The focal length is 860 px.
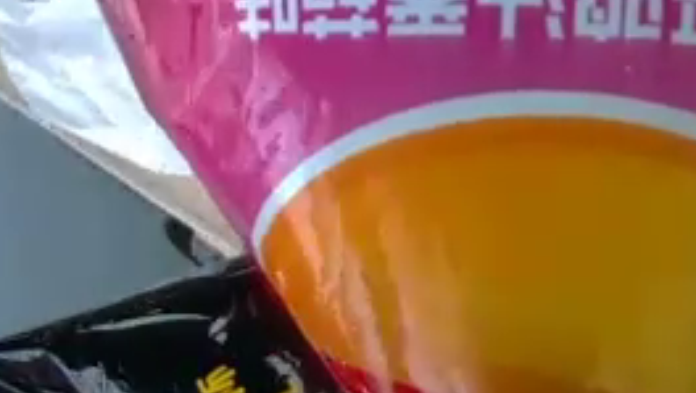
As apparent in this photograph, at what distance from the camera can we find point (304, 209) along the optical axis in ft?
0.220

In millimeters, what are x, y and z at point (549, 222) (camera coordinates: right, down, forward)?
(14, 2, 59)

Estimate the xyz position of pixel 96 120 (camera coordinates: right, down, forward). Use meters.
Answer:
(-0.097, -0.029, 0.359)

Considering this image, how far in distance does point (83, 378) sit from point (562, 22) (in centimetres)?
8.6

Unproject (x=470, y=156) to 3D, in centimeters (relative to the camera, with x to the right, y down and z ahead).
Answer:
(0.9, -0.3, 6.0)

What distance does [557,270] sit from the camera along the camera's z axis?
0.194 feet

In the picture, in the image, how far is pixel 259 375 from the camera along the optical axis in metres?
0.112

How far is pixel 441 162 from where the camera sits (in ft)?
0.200

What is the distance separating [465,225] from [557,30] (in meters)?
0.015

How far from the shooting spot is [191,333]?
11.6 centimetres

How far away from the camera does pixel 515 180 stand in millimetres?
59

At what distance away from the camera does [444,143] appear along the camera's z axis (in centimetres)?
6.1

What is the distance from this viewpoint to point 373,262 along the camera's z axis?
0.210 ft

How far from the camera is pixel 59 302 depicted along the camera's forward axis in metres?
1.821
